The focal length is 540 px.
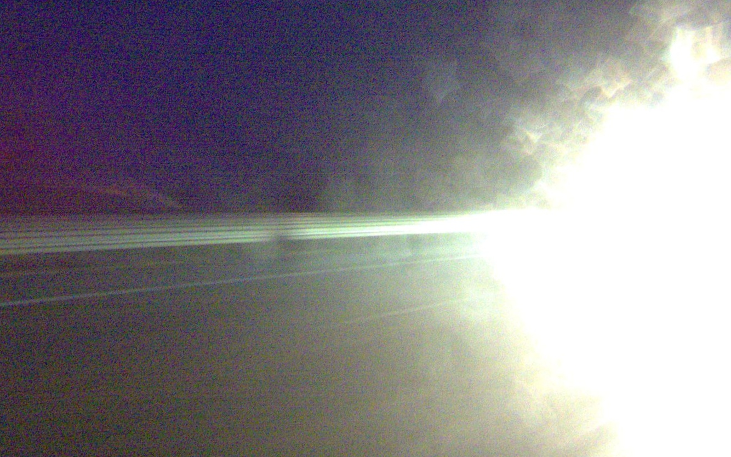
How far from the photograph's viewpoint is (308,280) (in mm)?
9945

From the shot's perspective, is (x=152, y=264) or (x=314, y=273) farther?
(x=152, y=264)

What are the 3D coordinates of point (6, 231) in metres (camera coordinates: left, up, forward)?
(6.98, -0.06, 10.18)

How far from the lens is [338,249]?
16.2 m

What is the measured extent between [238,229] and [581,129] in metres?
11.9

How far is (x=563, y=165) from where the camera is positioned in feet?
9.49

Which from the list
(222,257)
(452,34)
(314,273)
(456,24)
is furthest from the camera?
(222,257)

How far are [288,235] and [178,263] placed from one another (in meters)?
3.29

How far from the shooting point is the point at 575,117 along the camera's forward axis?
2.81 m

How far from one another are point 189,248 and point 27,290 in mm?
4968

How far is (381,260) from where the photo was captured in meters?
13.1

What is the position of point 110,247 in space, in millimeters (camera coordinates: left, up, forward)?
(5582, -420, 11638)

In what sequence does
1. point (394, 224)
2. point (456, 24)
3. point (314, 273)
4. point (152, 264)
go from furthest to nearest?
1. point (394, 224)
2. point (152, 264)
3. point (314, 273)
4. point (456, 24)

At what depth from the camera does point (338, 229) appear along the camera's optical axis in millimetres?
16277

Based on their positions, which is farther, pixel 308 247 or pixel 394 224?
pixel 394 224

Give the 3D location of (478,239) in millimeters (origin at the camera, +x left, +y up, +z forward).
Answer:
(-4231, -369, 20874)

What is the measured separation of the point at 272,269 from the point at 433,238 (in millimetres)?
9198

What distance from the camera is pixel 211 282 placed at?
9423 mm

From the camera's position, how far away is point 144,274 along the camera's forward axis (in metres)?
10.2

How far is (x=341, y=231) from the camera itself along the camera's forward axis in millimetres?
16349

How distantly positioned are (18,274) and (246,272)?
4.45m

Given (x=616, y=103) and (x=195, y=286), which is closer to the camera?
(x=616, y=103)

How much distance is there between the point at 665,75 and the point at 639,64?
222 mm
